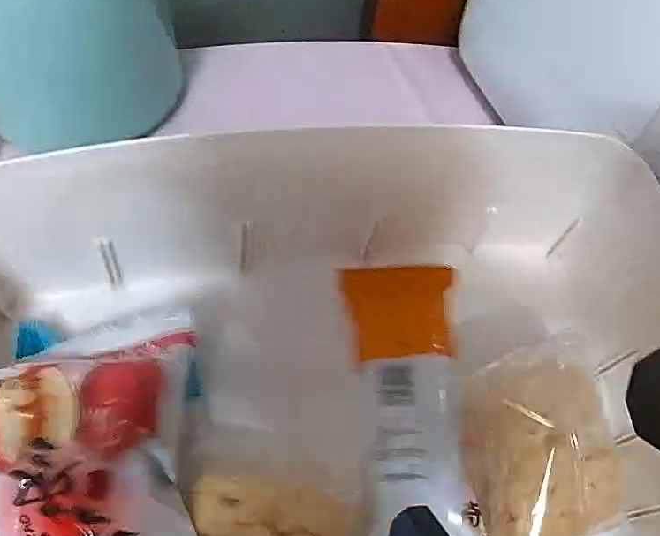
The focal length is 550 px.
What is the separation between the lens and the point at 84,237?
0.20 metres

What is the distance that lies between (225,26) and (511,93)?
21.0cm

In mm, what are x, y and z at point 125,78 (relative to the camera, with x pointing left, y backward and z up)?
(95, -247, 98)

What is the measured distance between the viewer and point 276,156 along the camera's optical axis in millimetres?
196

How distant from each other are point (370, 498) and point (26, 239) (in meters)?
0.17

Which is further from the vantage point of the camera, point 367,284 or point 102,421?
point 367,284

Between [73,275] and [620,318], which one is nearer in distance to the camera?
[73,275]

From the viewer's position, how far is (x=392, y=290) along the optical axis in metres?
0.24

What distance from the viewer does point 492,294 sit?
27.3cm

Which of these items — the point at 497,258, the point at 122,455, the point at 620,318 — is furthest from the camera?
the point at 497,258

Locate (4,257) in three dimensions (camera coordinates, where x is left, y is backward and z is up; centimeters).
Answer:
(13.1, -19.5, 0.8)

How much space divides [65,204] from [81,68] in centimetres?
8.5

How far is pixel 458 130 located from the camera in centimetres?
20.6

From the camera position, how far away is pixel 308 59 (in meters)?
0.34

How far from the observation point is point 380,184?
22.4 centimetres

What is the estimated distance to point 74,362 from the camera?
16.8 centimetres

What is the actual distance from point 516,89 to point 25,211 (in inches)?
10.55

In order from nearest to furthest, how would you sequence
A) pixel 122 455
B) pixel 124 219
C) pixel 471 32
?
1. pixel 122 455
2. pixel 124 219
3. pixel 471 32

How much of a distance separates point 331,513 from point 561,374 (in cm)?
11.2

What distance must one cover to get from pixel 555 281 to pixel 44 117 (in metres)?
0.28

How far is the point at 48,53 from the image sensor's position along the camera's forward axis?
0.21 meters

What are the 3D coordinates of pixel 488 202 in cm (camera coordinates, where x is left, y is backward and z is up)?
(-7.6, -25.0, 3.2)

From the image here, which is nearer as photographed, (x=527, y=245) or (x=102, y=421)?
(x=102, y=421)
